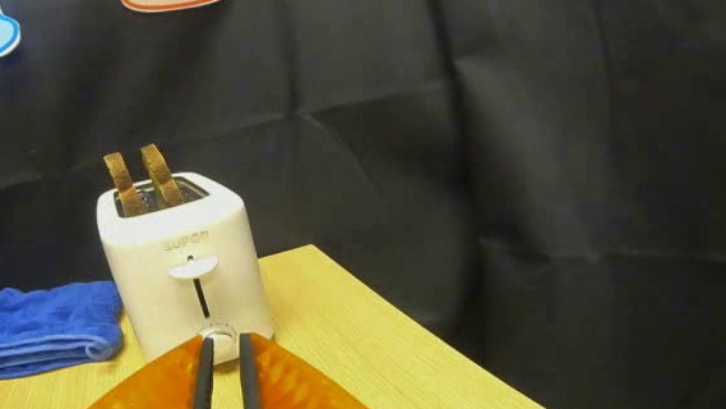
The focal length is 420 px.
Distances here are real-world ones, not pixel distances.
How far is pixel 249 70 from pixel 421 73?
0.231 metres

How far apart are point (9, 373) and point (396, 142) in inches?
22.08

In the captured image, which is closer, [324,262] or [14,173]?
[14,173]

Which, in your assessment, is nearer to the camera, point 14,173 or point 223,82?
point 14,173

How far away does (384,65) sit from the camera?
54.9 centimetres

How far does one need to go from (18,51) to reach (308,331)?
1.546 ft

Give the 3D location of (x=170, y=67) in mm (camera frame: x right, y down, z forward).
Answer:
(-230, -199, 458)

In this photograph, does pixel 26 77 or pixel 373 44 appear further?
pixel 373 44

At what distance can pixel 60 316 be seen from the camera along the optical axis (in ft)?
1.120

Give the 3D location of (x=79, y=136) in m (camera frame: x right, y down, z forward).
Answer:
(-0.324, -0.094, 0.403)

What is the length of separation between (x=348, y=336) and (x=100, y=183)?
1.153ft

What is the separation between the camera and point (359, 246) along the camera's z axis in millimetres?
632

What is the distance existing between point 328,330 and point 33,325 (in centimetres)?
30.1

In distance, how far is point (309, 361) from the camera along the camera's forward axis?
0.327 meters

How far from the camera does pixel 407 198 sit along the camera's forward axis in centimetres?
60.2

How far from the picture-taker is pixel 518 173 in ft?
1.577

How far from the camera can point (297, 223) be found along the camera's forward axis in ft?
1.997

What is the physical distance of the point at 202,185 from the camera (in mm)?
368

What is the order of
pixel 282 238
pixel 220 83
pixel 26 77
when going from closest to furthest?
pixel 26 77 < pixel 220 83 < pixel 282 238

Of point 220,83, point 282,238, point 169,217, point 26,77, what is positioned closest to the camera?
point 169,217

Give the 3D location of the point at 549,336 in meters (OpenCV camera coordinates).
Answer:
(0.254, 0.182, 0.476)

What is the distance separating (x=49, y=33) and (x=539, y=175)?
1.959 feet

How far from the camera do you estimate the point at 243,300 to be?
31.0 cm
